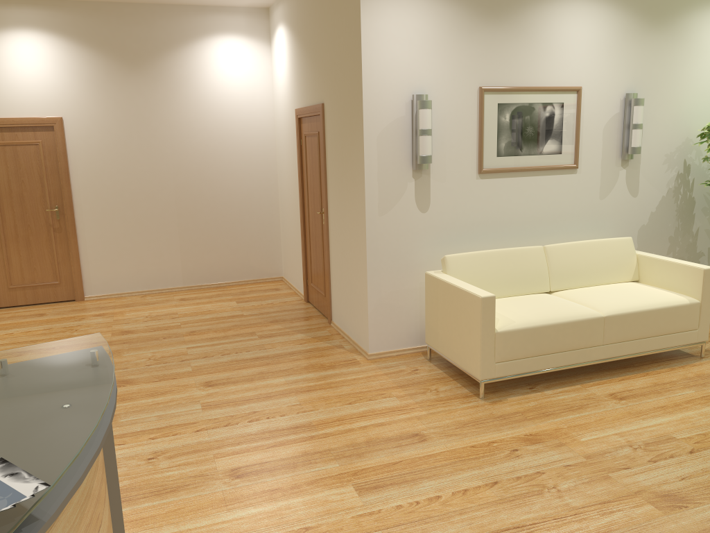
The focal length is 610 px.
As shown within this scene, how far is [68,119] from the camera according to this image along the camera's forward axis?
6.90m

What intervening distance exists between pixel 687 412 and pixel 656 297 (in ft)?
3.60

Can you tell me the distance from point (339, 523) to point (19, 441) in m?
1.86

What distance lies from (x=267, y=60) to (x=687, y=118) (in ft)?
15.3

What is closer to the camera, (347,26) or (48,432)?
(48,432)

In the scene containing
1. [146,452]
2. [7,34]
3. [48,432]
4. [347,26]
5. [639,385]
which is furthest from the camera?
[7,34]

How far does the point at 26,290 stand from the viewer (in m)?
7.09

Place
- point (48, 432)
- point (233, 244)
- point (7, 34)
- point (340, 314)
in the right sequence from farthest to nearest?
point (233, 244) > point (7, 34) > point (340, 314) > point (48, 432)

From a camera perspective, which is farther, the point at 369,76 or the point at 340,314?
the point at 340,314

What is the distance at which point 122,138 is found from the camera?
7115mm

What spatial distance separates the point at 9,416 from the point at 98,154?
6090mm

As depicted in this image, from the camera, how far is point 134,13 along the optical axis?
22.7 feet

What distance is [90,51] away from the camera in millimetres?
6841

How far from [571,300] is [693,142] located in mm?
2283

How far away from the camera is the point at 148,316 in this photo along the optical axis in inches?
258

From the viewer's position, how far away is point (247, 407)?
427 cm

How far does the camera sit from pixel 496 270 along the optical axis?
4.91 metres

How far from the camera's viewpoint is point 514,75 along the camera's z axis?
507 cm

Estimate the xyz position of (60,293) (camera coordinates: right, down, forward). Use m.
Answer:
(-3.45, 0.31, 7.21)

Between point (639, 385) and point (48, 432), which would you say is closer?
point (48, 432)

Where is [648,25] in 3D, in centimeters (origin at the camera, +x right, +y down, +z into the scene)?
(259, -212, 541)

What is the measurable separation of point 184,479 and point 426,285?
2.38 meters

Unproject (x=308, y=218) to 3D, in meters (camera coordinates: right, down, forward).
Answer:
(-0.50, -0.52, 6.57)
